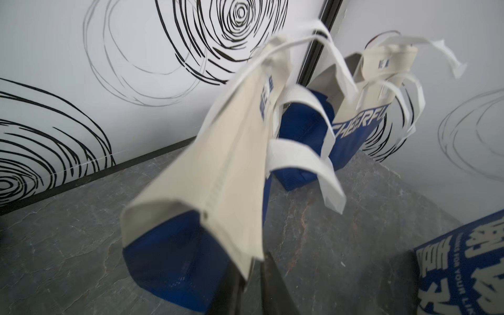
The lateral correction needed for the bag at (x=380, y=66) is to the right.
To point straight at the bag at (x=380, y=66), the robot's hand shifts in its camera picture up.
The approach depth from the fingertips to the bag at (x=380, y=66) is about 8.7 inches.
